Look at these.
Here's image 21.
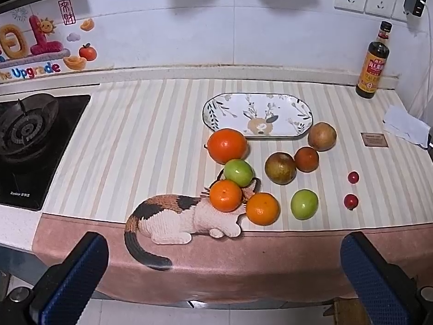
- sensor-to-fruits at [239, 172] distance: 0.562 m.
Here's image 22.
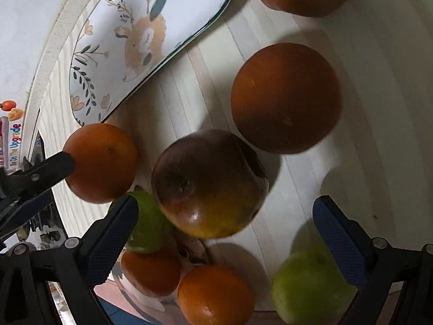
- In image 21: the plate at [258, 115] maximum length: 0.282 m.
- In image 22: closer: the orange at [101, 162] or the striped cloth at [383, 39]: The striped cloth.
